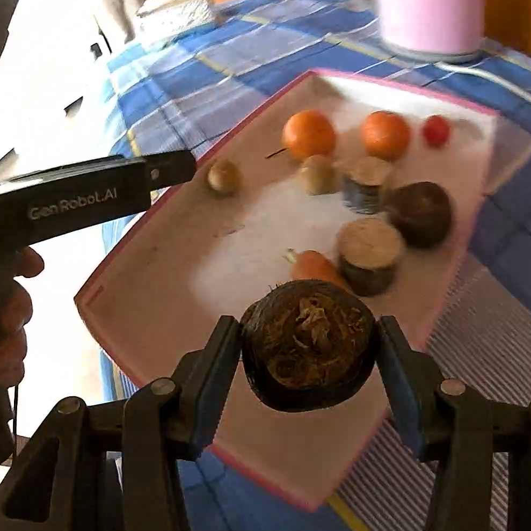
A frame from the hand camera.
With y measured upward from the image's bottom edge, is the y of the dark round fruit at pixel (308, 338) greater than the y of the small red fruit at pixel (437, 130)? no
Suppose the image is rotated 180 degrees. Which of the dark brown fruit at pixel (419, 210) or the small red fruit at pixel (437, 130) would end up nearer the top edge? the dark brown fruit
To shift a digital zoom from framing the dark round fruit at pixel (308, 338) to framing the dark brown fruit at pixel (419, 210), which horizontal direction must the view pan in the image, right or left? right
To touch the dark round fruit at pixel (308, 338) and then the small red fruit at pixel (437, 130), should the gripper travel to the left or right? right
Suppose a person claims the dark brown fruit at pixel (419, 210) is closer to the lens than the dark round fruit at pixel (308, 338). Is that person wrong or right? wrong
